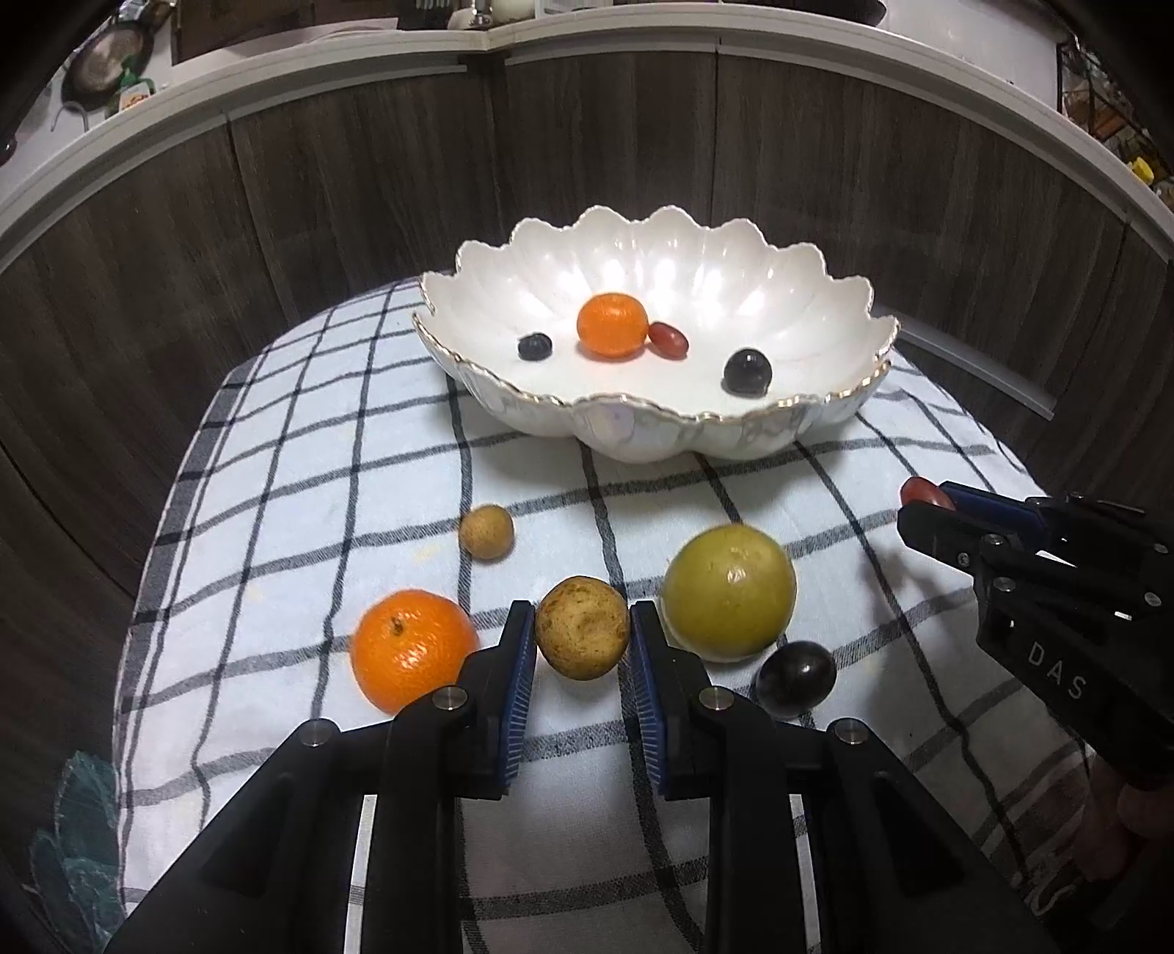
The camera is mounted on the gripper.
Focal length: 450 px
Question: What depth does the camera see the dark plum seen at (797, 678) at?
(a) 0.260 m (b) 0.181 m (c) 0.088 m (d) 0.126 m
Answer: (d) 0.126 m

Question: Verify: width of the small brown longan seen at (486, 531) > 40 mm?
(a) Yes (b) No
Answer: (b) No

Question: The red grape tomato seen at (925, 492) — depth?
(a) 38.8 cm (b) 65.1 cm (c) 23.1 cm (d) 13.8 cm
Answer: (d) 13.8 cm

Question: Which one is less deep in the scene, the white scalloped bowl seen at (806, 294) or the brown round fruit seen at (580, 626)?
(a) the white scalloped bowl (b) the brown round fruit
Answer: (b) the brown round fruit

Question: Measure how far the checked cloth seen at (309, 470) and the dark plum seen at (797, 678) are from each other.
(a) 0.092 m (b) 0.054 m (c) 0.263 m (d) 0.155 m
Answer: (c) 0.263 m

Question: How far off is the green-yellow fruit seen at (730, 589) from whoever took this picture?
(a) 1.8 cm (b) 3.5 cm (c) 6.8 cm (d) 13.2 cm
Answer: (d) 13.2 cm

